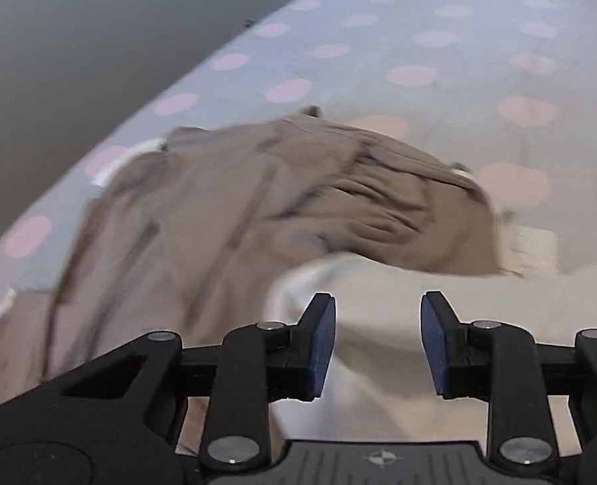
The distance from the camera to the spot at <563, 95> comes out to 561 millimeters.
The camera is separated from the spot at <136, 193> by 336 millimeters.
Looking at the spot at <387, 239> and the spot at <209, 111>, the one further back is the spot at <209, 111>.
The actual distance between the spot at <209, 111> and the spot at <387, 239> is close to 477 millimeters.
The z-distance from the camera to the spot at <503, 61> is 655 millimeters.
